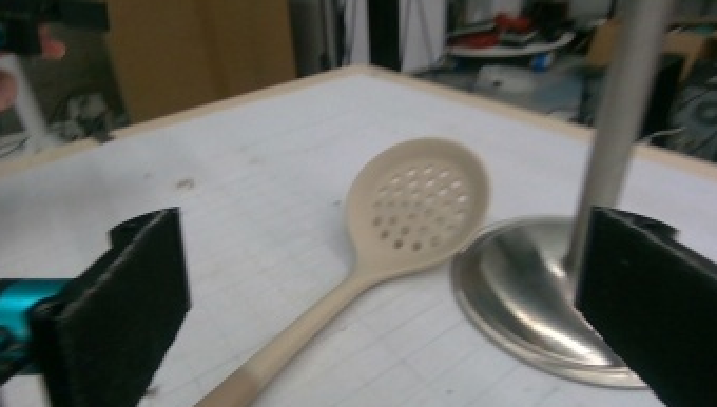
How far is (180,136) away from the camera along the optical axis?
21.38 inches

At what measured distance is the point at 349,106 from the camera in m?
0.587

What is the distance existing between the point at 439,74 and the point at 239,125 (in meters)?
2.411

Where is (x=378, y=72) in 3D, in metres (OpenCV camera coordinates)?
(0.032, -0.214, 0.758)

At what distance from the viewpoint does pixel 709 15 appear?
2.643 metres

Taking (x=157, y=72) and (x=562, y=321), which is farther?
(x=157, y=72)

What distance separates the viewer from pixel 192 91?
1937 mm

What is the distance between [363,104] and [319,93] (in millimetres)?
84

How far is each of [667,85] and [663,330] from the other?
1.837 metres

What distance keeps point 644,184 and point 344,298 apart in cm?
26.7

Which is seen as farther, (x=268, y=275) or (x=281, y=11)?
(x=281, y=11)

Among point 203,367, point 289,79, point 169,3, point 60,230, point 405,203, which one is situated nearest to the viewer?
point 203,367

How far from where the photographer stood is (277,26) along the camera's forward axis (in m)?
1.995

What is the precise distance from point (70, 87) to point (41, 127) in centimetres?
37.0

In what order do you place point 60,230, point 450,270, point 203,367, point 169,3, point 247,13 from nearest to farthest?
point 203,367
point 450,270
point 60,230
point 169,3
point 247,13

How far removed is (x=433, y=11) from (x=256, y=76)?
1036 mm

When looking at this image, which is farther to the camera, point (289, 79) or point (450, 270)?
point (289, 79)

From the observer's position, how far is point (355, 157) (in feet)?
1.507

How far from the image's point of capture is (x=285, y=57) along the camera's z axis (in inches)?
81.59

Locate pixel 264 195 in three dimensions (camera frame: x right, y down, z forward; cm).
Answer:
(-8.4, -0.7, 40.4)

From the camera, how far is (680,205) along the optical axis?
1.141ft

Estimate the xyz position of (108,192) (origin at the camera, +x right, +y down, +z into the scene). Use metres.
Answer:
(-0.243, -0.010, 0.430)

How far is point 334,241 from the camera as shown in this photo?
336mm
